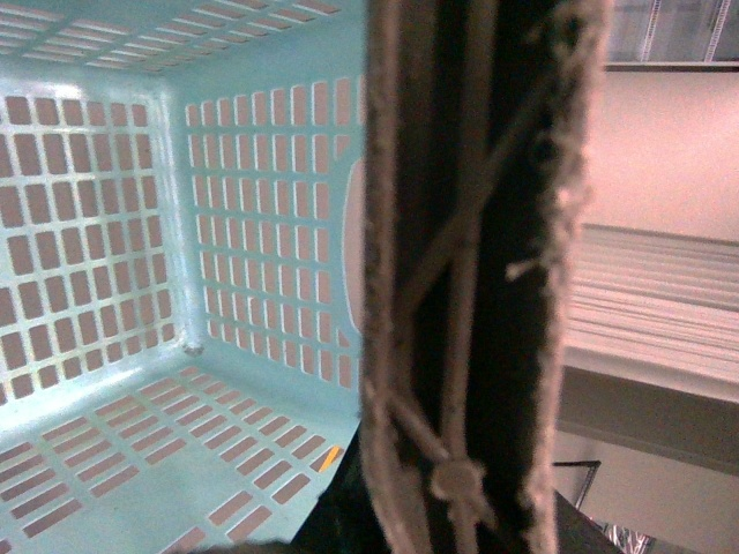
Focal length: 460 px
Q1. How much distance separates the camera from point 124,402? In inches, please. Answer in JSON.
A1. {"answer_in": 12.3}

Q2. does the camera sit more than 7.9 in from point 69,410
Answer in JSON.
A2. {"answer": true}

Q3. What distance separates point 215,74 from the camera? In inches, please. Answer in JSON.
A3. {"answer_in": 10.9}

Q4. how far away is point 113,413 from the camera in this shot
In inches, please. Answer in JSON.
A4. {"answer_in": 11.9}

